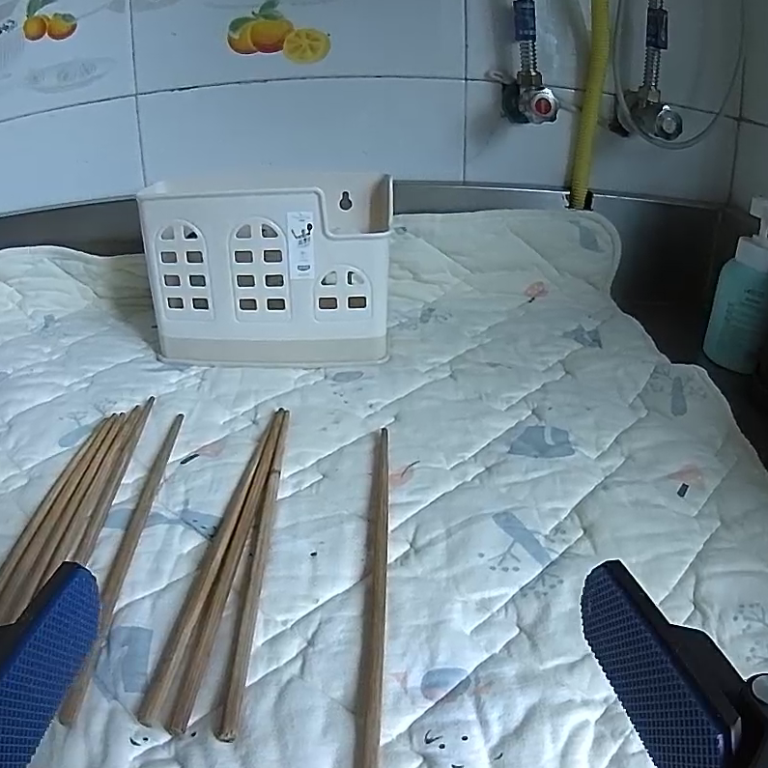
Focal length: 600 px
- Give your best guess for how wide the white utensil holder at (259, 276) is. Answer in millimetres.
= 188
